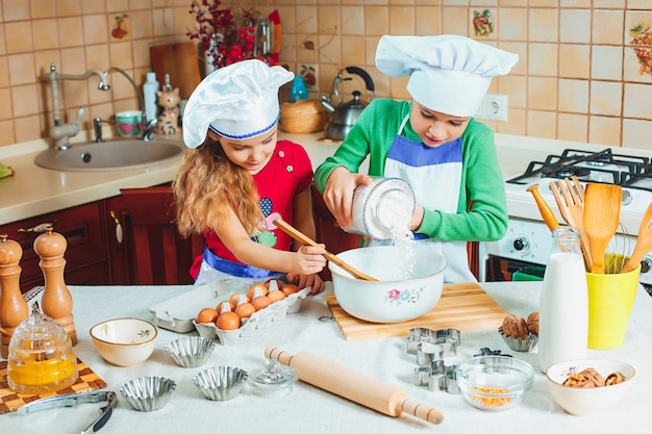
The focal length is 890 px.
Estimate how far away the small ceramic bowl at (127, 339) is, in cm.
150.4
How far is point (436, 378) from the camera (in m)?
1.358
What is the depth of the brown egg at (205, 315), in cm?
155.6
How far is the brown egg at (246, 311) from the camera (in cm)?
156.3
